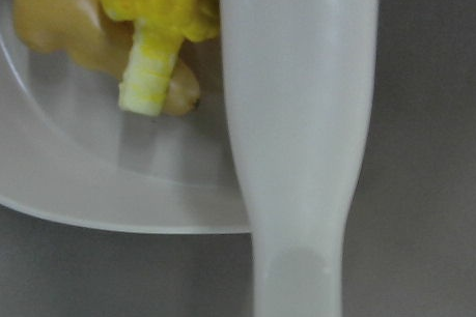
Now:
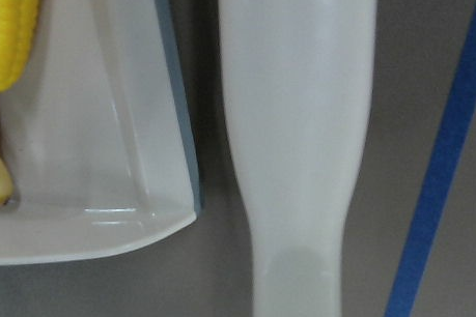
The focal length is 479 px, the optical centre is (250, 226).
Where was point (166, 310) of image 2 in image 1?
hidden
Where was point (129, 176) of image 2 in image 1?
hidden
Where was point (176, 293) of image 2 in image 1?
hidden
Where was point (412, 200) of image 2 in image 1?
out of view
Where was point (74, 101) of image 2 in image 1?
hidden
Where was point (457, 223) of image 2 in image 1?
out of view
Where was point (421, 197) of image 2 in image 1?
out of view
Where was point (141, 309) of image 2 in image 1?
hidden
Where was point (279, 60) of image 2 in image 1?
moved
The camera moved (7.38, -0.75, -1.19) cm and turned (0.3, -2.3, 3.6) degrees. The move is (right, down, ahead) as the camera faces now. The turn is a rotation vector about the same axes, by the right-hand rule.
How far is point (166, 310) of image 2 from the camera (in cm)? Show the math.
Match in image 1: hidden, so can't triangulate
Depth ≈ 23.7 cm
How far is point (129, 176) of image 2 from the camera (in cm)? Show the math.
Match in image 1: hidden, so can't triangulate
Depth ≈ 21.9 cm
